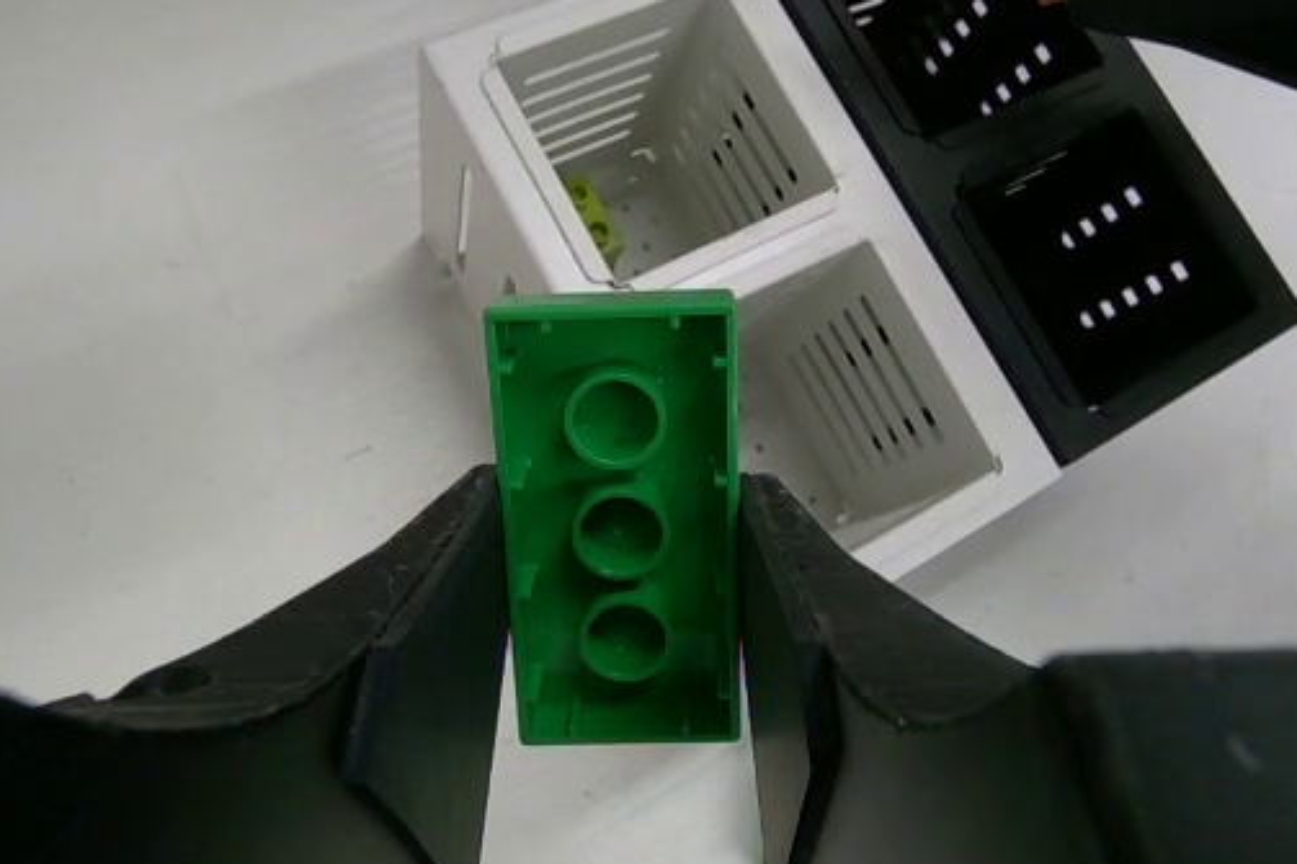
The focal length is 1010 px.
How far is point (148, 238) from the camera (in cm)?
37.4
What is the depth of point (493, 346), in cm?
12.8
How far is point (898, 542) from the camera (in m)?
0.266
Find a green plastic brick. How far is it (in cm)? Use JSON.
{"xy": [612, 390], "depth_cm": 13.3}
